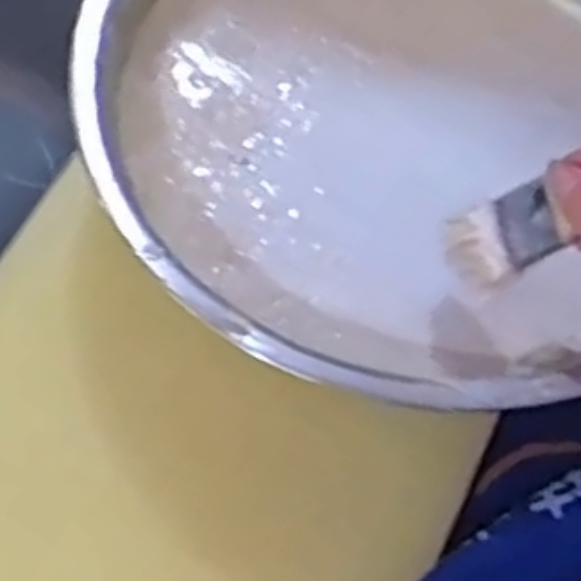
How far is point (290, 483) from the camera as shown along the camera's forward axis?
1.916 feet

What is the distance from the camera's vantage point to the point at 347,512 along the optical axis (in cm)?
58.6

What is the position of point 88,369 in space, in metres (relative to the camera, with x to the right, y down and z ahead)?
(-0.102, 0.039, 0.555)

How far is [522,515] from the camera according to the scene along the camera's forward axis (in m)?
0.537

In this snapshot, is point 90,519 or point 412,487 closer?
point 90,519

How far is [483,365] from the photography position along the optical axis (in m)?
0.542

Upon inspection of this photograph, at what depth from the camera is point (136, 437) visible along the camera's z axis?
0.554 meters

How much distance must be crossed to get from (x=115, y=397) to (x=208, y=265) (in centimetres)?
8.2

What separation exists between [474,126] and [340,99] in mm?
79

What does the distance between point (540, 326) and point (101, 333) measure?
219mm

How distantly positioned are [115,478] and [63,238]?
123mm

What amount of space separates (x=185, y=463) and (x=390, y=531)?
11.3 cm

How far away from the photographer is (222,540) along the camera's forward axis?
54.9 cm

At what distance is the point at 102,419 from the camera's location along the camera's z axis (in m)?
0.548

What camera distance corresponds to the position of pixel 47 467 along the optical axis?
1.735 ft

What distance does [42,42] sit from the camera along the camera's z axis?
0.706 meters

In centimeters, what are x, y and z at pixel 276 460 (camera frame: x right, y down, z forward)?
(-0.8, 8.9, 58.8)

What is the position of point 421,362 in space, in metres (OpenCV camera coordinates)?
(0.062, 0.034, 0.544)

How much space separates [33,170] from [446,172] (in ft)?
0.799
